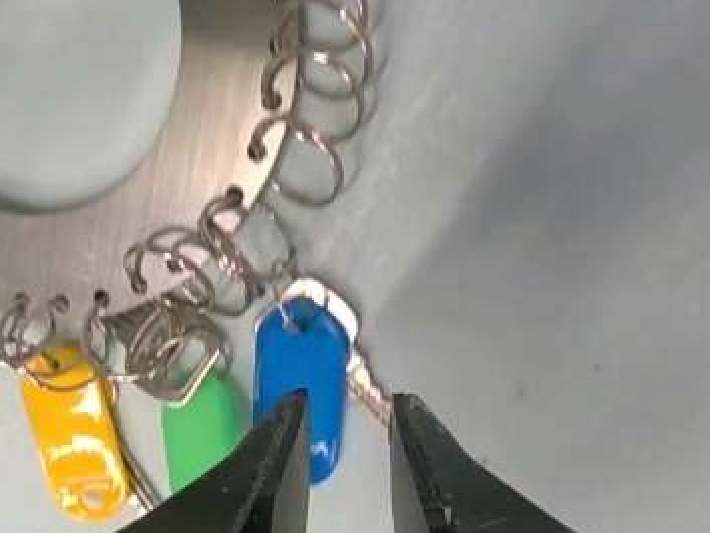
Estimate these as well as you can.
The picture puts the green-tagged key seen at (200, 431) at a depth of 201 mm.
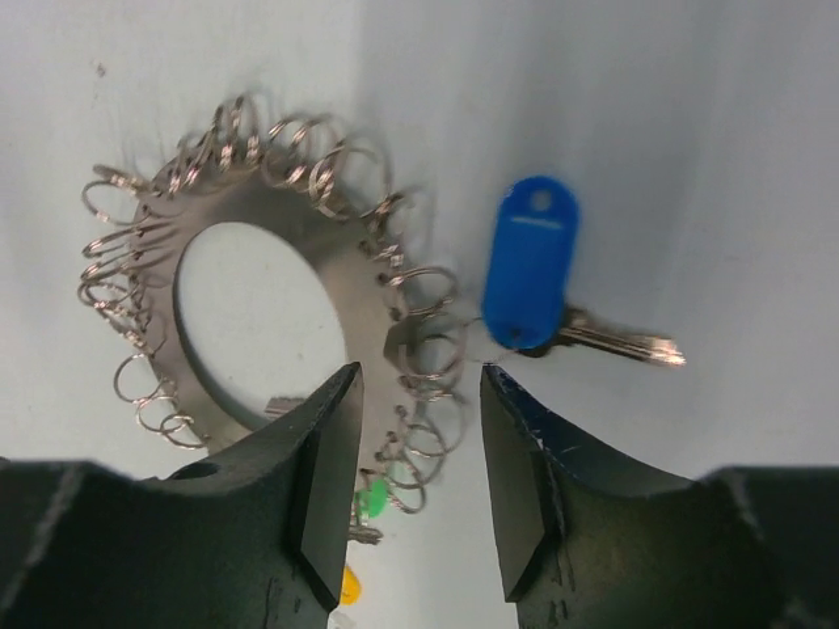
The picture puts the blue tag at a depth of 140 mm.
